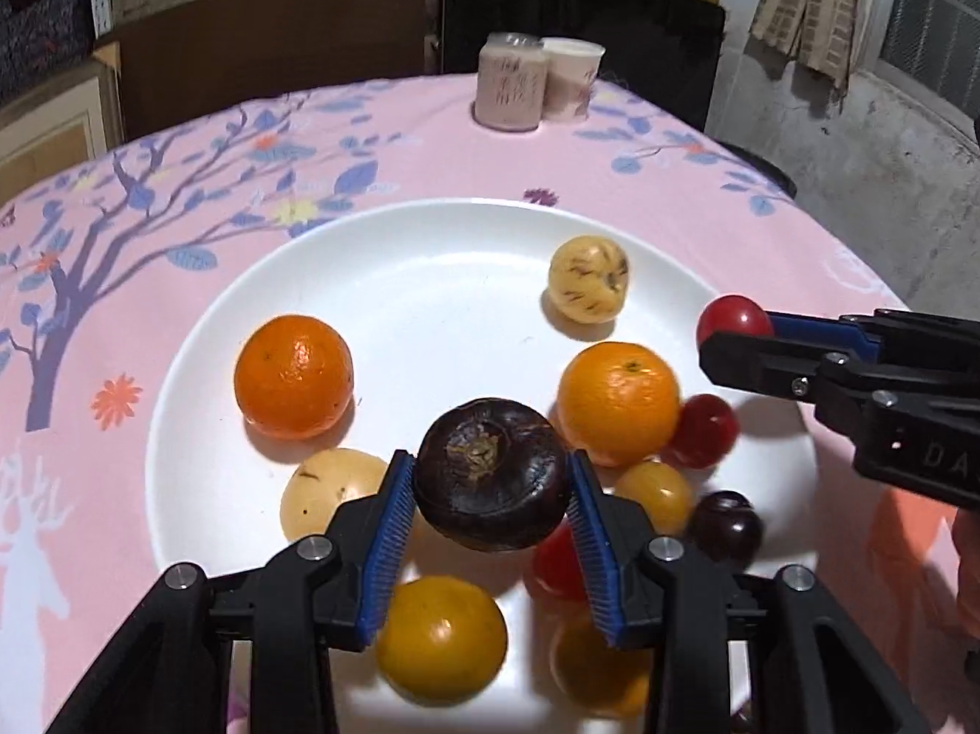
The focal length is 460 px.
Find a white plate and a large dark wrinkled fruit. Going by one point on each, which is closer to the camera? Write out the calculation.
White plate: pixel (431, 289), depth ≈ 22.6 cm
Large dark wrinkled fruit: pixel (488, 472), depth ≈ 10.4 cm
Depths: 10.4 < 22.6
Closer to the camera: large dark wrinkled fruit
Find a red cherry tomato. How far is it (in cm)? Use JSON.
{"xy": [731, 313], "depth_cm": 14.3}
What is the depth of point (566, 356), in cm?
20.9
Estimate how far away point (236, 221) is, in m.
0.272
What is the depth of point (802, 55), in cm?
91.0
